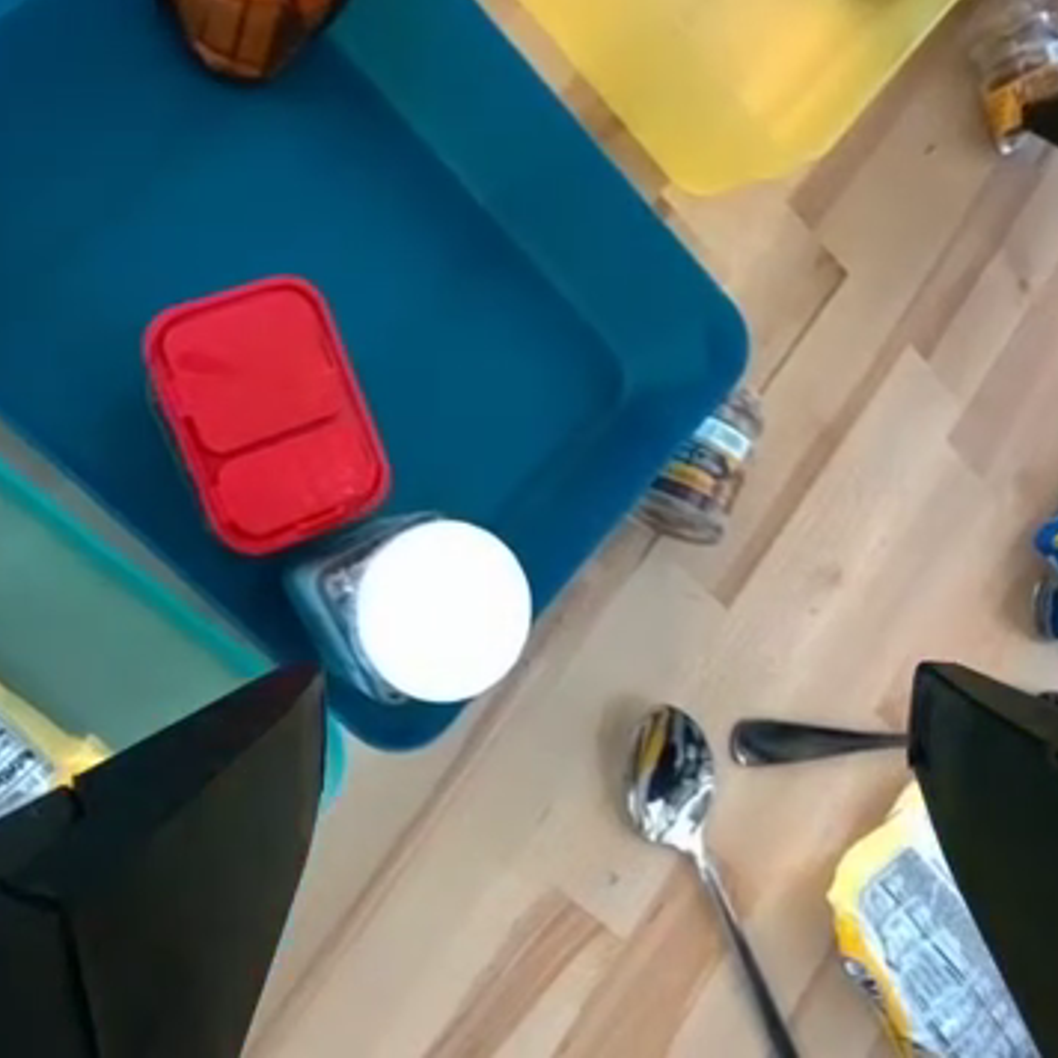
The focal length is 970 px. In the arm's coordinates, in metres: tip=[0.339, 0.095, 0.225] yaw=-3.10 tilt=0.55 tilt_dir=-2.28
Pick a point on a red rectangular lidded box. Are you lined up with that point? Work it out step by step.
Red rectangular lidded box: pixel (265, 411)
Going straight down, the gripper lands at: (377, 635)
Error right in the image: about -0.023 m
Error up in the image: about 0.056 m
Image right, in the arm's axes = (cos(yaw), sin(yaw)) = (cos(-3.10), sin(-3.10)) = (-0.999, -0.042)
Image up, in the arm's axes = (-sin(yaw), cos(yaw)) = (0.042, -0.999)
Move = error right * image right + error up * image up = -0.023 * (-0.999, -0.042) + 0.056 * (0.042, -0.999) = (0.025, -0.055) m
New position = tip + move = (0.339, 0.095) + (0.025, -0.055) = (0.364, 0.040) m
Distance to move = sqrt(0.025^2 + (-0.055)^2) = 0.060 m
Lined up (within 0.02 m)? 0.060 >= 0.02, so no
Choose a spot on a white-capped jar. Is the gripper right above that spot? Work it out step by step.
White-capped jar: pixel (438, 610)
Going straight down, the gripper lands at: (377, 635)
Error right in the image: about 0.015 m
Error up in the image: about 0.005 m
Image right, in the arm's axes = (cos(yaw), sin(yaw)) = (cos(-3.10), sin(-3.10)) = (-0.999, -0.042)
Image up, in the arm's axes = (-sin(yaw), cos(yaw)) = (0.042, -0.999)
Move = error right * image right + error up * image up = 0.015 * (-0.999, -0.042) + 0.005 * (0.042, -0.999) = (-0.015, -0.006) m
New position = tip + move = (0.339, 0.095) + (-0.015, -0.006) = (0.324, 0.089) m
Distance to move = sqrt((-0.015)^2 + (-0.006)^2) = 0.016 m
Lined up (within 0.02 m)? 0.016 < 0.02, so yes
